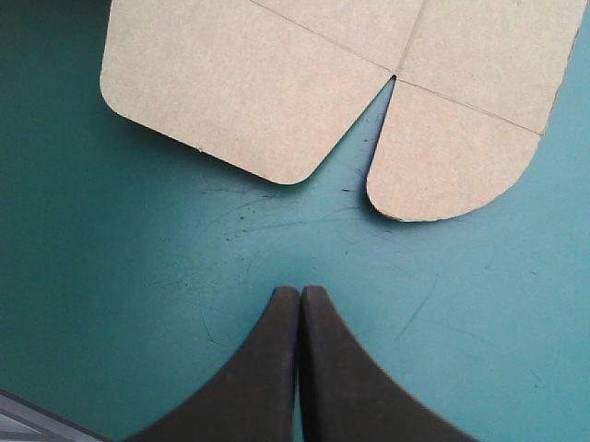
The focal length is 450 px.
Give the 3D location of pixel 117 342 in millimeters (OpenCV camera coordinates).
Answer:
(-103, 83, 268)

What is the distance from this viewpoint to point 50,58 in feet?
0.957

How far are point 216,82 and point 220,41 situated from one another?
26 millimetres

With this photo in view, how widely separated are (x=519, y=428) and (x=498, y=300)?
0.074 m

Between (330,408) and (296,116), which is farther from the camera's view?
(296,116)

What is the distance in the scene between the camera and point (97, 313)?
270 millimetres

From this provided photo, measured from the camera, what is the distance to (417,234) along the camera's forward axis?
284mm

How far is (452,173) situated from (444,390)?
13.0cm

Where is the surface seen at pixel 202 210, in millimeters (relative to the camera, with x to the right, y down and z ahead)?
(-57, 7, 281)

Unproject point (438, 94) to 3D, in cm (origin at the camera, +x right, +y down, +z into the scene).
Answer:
(9.4, -6.8, 29.7)

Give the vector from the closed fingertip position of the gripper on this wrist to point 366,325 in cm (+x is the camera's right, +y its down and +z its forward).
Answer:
(4.2, 4.4, 15.3)

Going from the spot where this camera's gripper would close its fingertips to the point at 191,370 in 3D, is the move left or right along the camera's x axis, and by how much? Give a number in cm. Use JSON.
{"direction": "left", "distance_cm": 6.1}

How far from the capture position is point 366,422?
64mm

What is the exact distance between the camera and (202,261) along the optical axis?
277mm

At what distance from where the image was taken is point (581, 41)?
30.8 centimetres

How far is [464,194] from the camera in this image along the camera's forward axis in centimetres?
28.2

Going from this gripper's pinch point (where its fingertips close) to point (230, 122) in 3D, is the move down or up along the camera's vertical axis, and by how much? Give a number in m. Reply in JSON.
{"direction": "up", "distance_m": 0.078}

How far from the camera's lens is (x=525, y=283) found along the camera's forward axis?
0.283m

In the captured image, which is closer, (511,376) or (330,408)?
(330,408)

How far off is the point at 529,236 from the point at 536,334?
6.0 cm

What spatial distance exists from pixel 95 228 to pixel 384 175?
17.9 centimetres

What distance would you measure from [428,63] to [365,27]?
4.7 centimetres

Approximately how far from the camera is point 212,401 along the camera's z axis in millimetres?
69

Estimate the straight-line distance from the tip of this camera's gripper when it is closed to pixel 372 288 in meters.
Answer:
0.164
